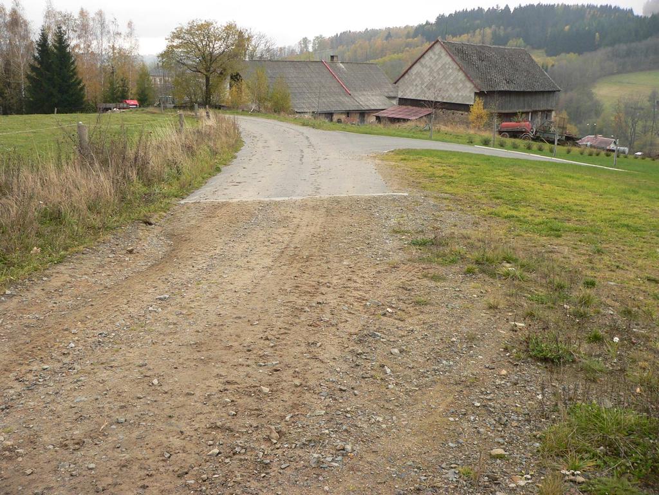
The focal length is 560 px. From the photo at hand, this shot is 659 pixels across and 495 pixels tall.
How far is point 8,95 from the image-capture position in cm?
5331

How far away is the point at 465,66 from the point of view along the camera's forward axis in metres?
48.5

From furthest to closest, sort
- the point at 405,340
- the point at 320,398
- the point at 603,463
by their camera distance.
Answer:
the point at 405,340, the point at 320,398, the point at 603,463

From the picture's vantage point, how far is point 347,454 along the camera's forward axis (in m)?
3.87

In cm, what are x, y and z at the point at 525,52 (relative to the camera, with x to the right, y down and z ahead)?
(1971, -1958, 5606)

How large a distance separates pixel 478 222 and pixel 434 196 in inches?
88.4

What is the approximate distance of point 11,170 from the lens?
9.15 meters

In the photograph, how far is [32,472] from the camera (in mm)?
3637

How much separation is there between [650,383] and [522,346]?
1.10m

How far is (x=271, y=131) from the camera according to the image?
28172 millimetres

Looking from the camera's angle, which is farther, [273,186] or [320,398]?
[273,186]

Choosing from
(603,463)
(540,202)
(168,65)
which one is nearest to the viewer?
(603,463)

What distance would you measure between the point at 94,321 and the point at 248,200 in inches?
235

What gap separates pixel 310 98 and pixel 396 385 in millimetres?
51735

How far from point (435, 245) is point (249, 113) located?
36649 mm

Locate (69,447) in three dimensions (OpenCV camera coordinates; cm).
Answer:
(-181, 139, 388)

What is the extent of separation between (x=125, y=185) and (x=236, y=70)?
41525mm

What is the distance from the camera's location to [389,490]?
3.55 meters

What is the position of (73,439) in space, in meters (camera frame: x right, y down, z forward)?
(-1.82, 1.37, 3.96)

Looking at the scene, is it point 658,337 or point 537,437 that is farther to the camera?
point 658,337

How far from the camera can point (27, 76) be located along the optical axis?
170ft

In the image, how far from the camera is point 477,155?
822 inches

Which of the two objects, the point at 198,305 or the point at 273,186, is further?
the point at 273,186
